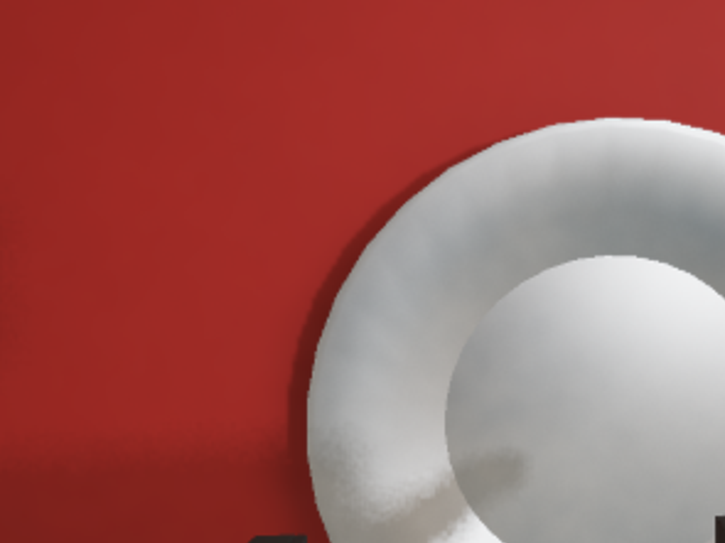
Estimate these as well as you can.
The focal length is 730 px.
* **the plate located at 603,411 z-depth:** 25 cm.
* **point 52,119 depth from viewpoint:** 28 cm.
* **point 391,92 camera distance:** 26 cm.
